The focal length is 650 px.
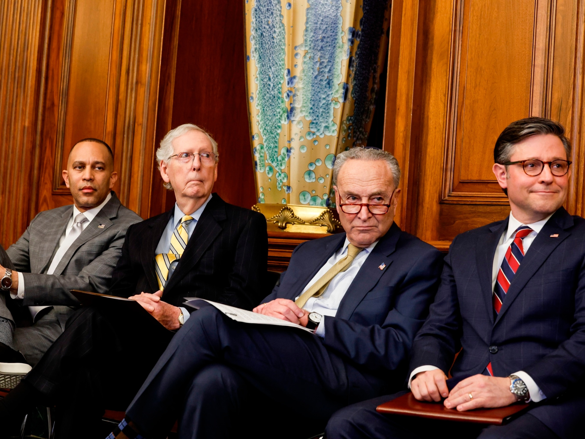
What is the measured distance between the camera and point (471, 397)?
1.55m

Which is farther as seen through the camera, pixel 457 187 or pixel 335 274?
pixel 457 187

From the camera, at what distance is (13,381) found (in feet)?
7.78

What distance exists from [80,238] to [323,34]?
1.45m

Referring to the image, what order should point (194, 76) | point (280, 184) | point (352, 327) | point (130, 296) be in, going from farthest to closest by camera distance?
point (194, 76) → point (280, 184) → point (130, 296) → point (352, 327)

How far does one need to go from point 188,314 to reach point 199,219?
443mm

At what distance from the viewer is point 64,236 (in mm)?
3109

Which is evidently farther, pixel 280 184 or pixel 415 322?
pixel 280 184

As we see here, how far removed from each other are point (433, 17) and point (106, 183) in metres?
1.70

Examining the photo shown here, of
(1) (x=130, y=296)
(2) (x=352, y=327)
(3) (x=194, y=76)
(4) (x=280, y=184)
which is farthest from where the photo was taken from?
(3) (x=194, y=76)

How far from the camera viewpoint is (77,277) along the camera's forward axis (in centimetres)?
277

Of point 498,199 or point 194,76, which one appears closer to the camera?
point 498,199

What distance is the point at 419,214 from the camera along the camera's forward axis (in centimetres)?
286

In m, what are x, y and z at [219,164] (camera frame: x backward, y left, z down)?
(-3.84, 0.43, -0.32)

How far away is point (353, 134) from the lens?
312 cm

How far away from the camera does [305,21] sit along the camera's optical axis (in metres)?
3.06

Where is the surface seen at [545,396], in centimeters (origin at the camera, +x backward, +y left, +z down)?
(-156, -61, 43)

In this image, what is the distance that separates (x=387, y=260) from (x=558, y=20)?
4.31ft

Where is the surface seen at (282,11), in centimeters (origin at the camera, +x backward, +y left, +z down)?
(-310, 5, -98)

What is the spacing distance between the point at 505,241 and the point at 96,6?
2.70 metres

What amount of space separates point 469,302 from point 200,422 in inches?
32.7

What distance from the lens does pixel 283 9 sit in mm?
3093

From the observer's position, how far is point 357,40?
305cm
